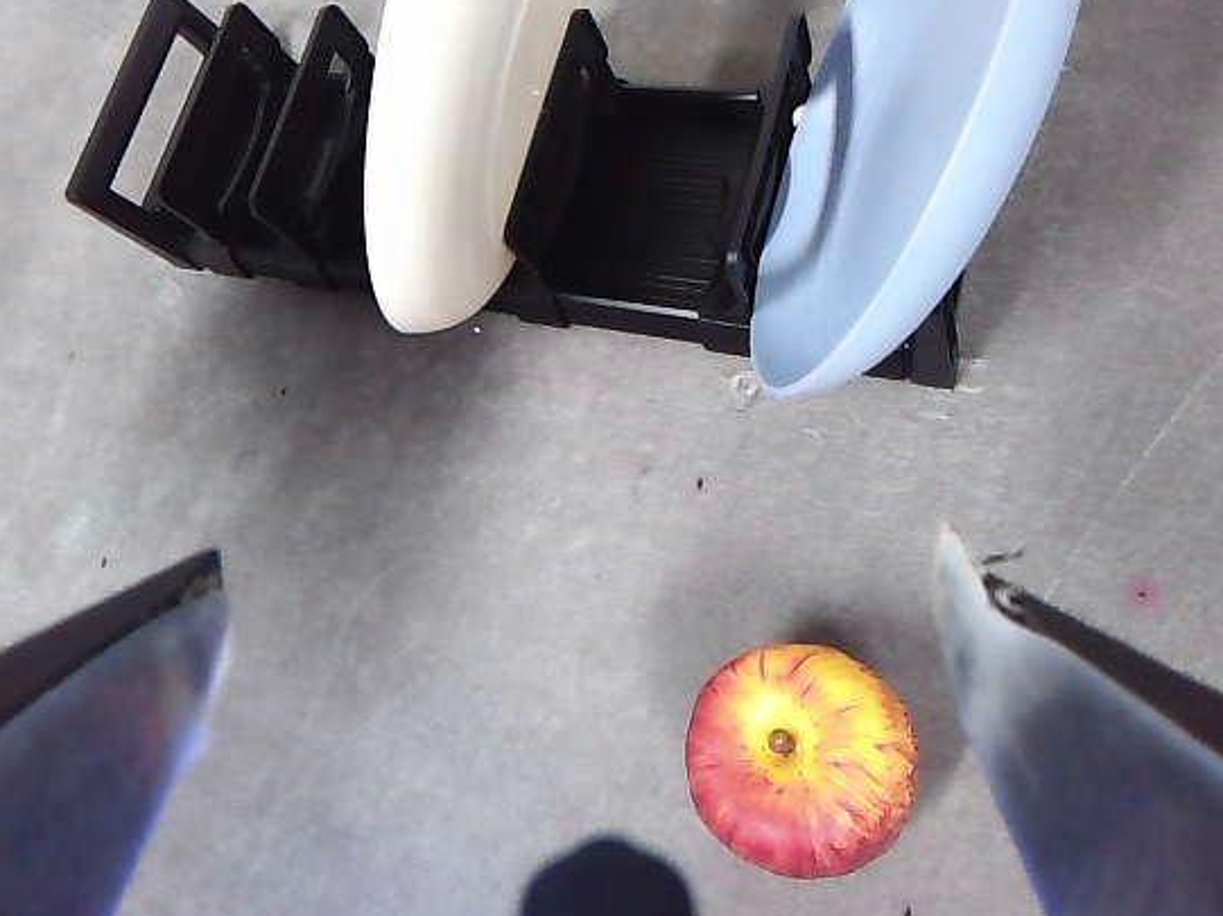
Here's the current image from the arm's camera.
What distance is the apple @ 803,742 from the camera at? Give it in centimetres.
31.0
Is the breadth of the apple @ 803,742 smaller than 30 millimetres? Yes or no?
no
